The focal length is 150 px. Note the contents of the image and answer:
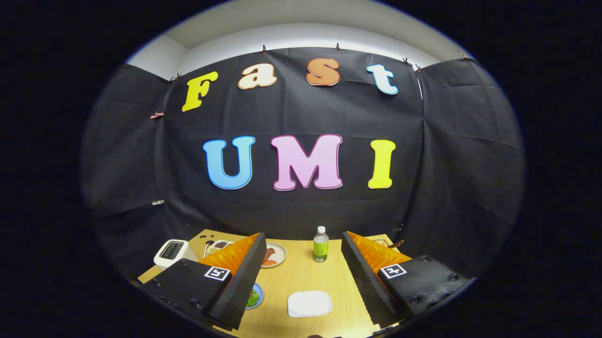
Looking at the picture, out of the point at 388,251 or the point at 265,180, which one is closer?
the point at 388,251

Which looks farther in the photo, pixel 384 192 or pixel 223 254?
pixel 384 192

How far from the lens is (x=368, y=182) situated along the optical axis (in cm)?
82.1

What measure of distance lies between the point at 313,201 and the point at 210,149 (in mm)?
690

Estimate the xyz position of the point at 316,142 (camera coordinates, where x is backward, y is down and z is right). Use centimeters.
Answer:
(-78.1, -19.5, 5.9)

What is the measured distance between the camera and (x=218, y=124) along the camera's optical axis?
2.494 feet

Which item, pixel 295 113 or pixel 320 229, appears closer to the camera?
pixel 320 229

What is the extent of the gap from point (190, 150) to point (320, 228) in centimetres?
92.4

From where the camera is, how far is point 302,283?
448 mm

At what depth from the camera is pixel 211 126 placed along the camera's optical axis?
761mm

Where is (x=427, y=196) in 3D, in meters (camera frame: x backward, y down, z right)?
(-0.802, 0.167, 0.833)

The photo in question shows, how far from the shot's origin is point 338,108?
2.534 feet

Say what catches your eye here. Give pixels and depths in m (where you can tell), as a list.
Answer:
- small blue-rimmed dish (254, 296)
- bottle (320, 244): 0.558 m
- toaster (172, 252)
- white plate (309, 303)
- table (301, 277): 0.493 m

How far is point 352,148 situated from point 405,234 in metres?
0.83

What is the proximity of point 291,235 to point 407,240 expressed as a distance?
866 millimetres

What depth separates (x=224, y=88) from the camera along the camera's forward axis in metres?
0.73

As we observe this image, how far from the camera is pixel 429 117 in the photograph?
0.77 metres

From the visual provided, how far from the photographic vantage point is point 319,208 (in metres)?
0.83
